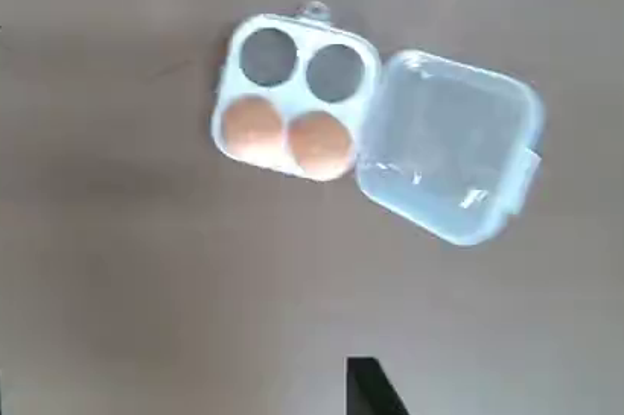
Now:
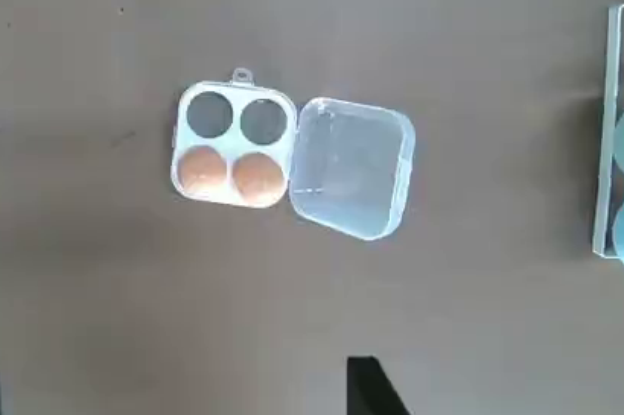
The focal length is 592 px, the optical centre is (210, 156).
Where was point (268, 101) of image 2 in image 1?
[345, 47]
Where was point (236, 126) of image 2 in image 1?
[300, 76]
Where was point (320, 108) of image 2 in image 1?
[412, 65]
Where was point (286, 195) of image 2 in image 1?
[353, 169]
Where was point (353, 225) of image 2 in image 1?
[439, 219]
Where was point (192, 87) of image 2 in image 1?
[250, 19]
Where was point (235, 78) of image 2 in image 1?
[305, 13]
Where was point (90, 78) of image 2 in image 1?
out of view
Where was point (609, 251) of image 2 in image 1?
out of view
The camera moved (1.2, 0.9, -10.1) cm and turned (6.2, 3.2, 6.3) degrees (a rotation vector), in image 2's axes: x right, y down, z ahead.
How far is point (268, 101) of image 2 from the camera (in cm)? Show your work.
In image 1: (345, 47)
Lens distortion: small
With the camera's turn undone = (345, 47) rotated by (-6.2, -3.2, -6.3) degrees = (300, 101)
Shift in x = 300 - 268 = 32 px
Pixels from centre = 300 - 210 = 90 px
Depth = (focal length * move right - pixels from centre * move ahead) / shift = (592 * 1.2 - 90 * (-10.1)) / 32 = (710.4 - (-909)) / 32 = 1619.4 / 32 = 50.6 cm
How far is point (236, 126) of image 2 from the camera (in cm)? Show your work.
In image 1: (300, 76)
Lens distortion: small
With the camera's turn undone = (300, 76) rotated by (-6.2, -3.2, -6.3) degrees = (260, 133)
Shift in x = 260 - 236 = 24 px
Pixels from centre = 260 - 210 = 50 px
Depth = (focal length * move right - pixels from centre * move ahead) / shift = (592 * 1.2 - 50 * (-10.1)) / 24 = (710.4 - (-505)) / 24 = 1215.4 / 24 = 50.6 cm
